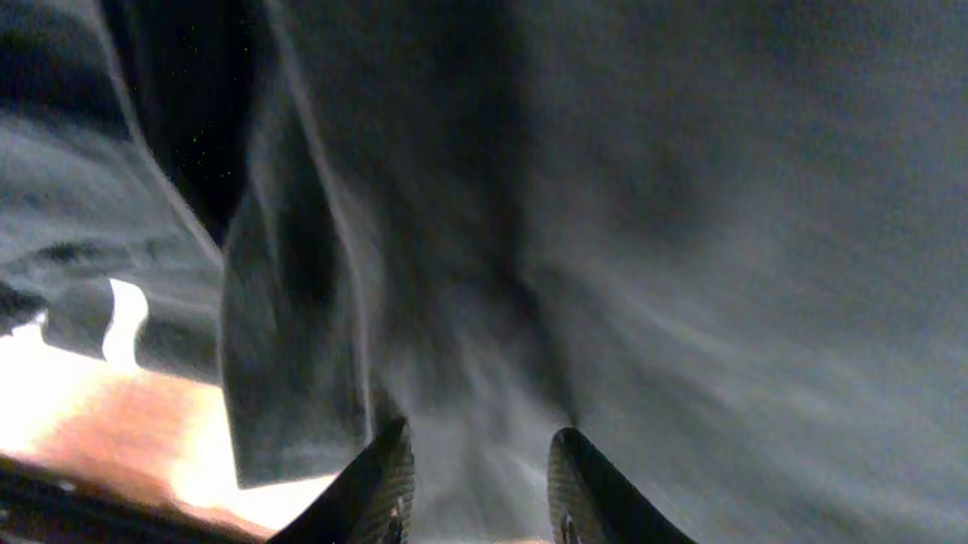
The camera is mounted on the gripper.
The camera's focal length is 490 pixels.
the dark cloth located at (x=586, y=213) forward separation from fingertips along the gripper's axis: 3.2 centimetres
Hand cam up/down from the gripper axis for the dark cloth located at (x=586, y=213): up
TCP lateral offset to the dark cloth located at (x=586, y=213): 2.3 centimetres right
